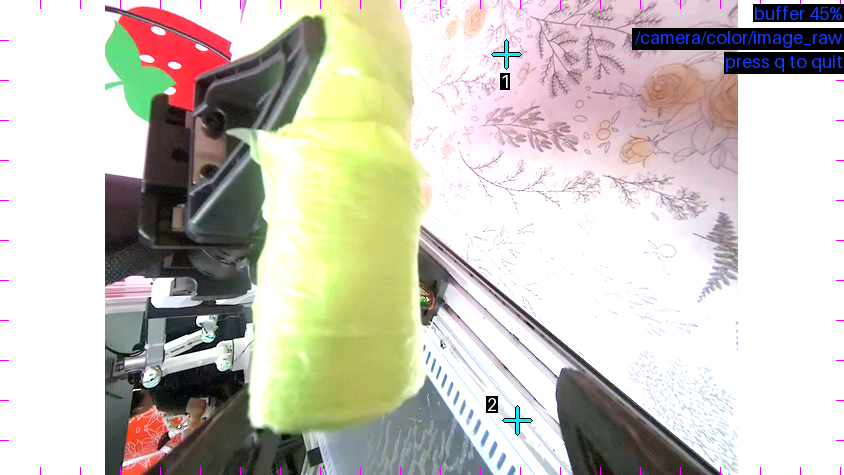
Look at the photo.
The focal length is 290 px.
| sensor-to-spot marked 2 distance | 259 millimeters |
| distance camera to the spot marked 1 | 288 millimeters |
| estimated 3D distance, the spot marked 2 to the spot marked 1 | 322 millimeters |
